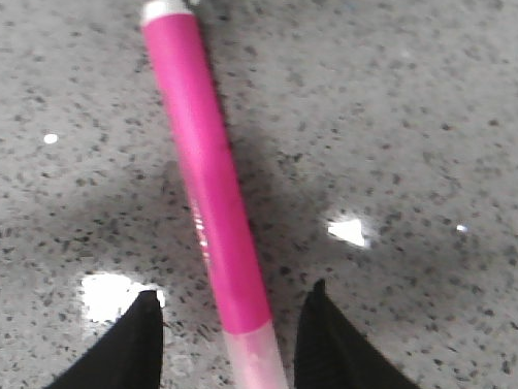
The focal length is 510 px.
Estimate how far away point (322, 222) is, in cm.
15.6
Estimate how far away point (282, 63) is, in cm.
15.3
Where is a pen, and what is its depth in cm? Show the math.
Position in the image: (169, 27)
Endpoints: (196, 229), (246, 216)
Apparent size = sqrt((246 - 196)^2 + (229 - 216)^2) = 52 px
Actual size: about 1.5 cm
Depth = focal length * actual size / apparent size = 510 * 1.5 / 52 = 14.7 cm
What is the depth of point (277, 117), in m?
0.154
